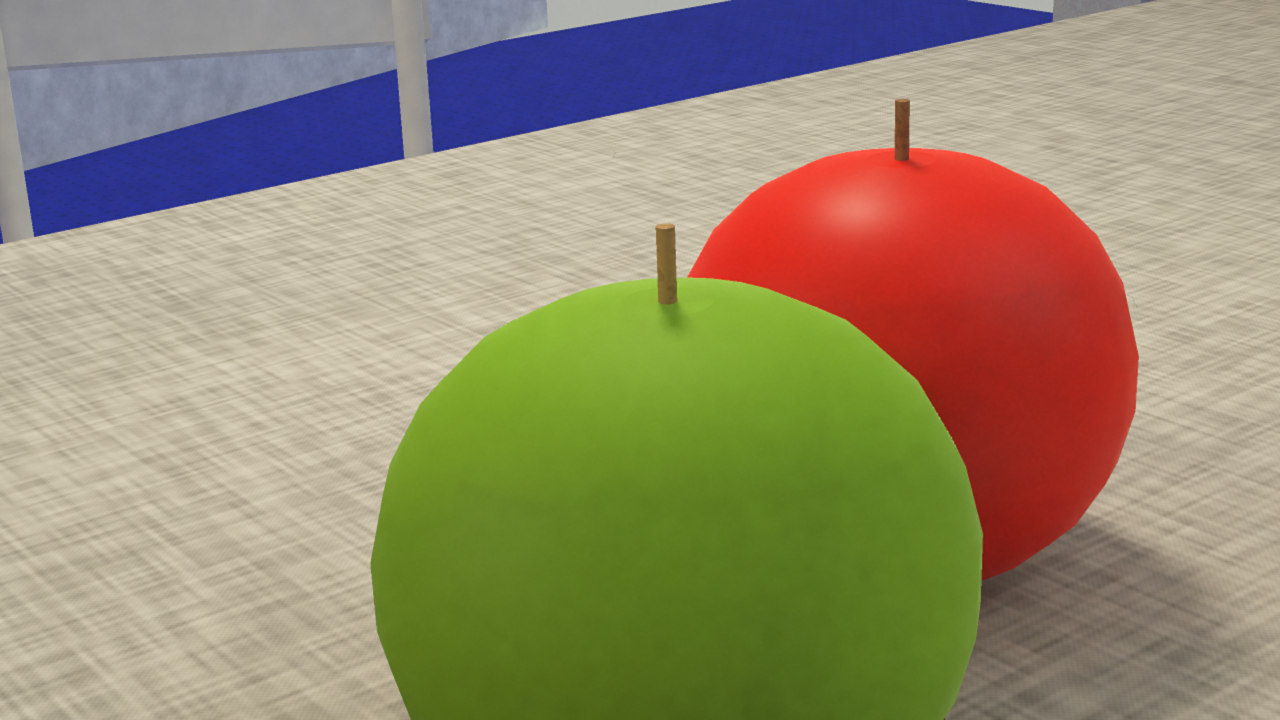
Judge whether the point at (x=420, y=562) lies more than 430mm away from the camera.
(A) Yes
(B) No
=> B
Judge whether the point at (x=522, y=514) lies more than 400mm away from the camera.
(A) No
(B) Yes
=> A
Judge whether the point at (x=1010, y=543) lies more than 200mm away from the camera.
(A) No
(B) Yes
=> B
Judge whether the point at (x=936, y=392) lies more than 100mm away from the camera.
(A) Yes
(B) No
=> A
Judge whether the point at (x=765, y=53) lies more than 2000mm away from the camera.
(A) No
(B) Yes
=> B
